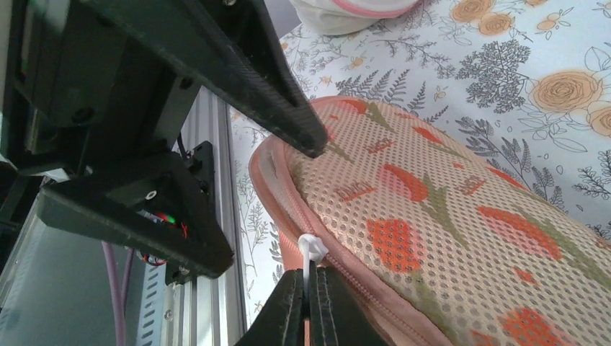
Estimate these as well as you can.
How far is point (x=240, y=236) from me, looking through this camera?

About 13.4 in from the camera.

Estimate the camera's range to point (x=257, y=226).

Maybe 13.2 in.

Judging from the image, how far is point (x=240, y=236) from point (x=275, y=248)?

2.1 in or so.

